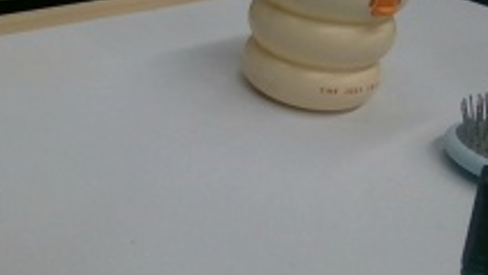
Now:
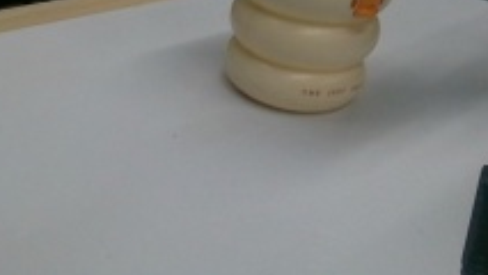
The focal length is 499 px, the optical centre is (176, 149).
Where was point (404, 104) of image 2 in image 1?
[419, 105]
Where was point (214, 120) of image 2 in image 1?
[232, 117]
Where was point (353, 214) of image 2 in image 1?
[373, 208]
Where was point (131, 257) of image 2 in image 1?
[154, 244]
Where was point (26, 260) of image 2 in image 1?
[51, 244]
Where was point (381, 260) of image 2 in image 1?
[401, 251]
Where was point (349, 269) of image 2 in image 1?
[370, 259]
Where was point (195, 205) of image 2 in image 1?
[216, 196]
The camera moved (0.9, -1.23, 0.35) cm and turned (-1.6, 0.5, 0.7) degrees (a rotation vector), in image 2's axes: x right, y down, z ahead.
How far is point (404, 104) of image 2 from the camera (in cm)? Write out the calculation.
Match in image 1: (419, 105)
Lens distortion: small
With the camera's turn undone = (419, 105) rotated by (1.6, -0.5, -0.7) degrees = (414, 88)
Parallax in y = 88 - 104 = -16 px
Pixels from centre = 88 - 149 = -61 px
Depth = (focal length * move down - pixels from centre * move ahead) / parallax = (499 * (-1.23) - (-61) * 0.35) / (-16) = (-613.77 - (-21.35)) / (-16) = -592.42 / (-16) = 37.0 cm
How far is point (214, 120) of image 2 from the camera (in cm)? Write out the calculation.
Match in image 1: (232, 117)
Lens distortion: small
With the camera's turn undone = (232, 117) rotated by (1.6, -0.5, -0.7) degrees = (227, 102)
Parallax in y = 102 - 120 = -18 px
Pixels from centre = 102 - 149 = -47 px
Depth = (focal length * move down - pixels from centre * move ahead) / parallax = (499 * (-1.23) - (-47) * 0.35) / (-18) = (-613.77 - (-16.45)) / (-18) = -597.32 / (-18) = 33.2 cm
